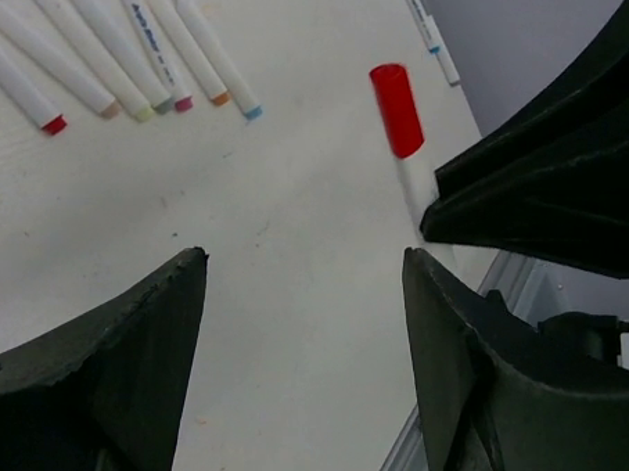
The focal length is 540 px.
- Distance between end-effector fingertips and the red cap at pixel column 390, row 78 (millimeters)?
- 59 mm
